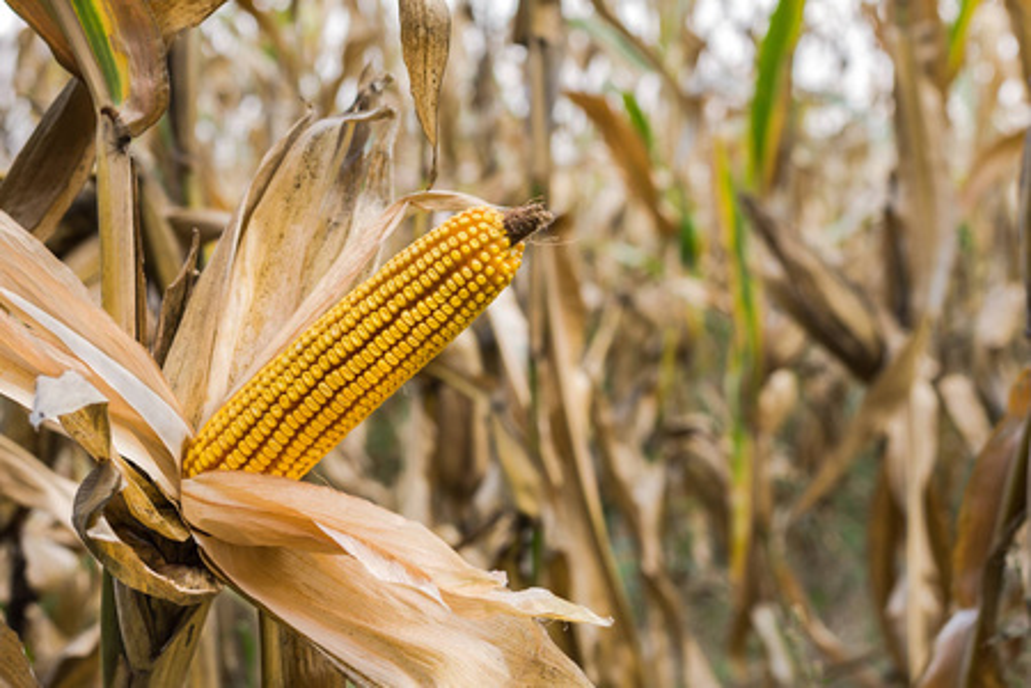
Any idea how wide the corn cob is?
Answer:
4.0 cm
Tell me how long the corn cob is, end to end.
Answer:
17.6 cm
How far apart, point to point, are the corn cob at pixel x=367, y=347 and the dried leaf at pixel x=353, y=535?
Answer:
7.5 cm
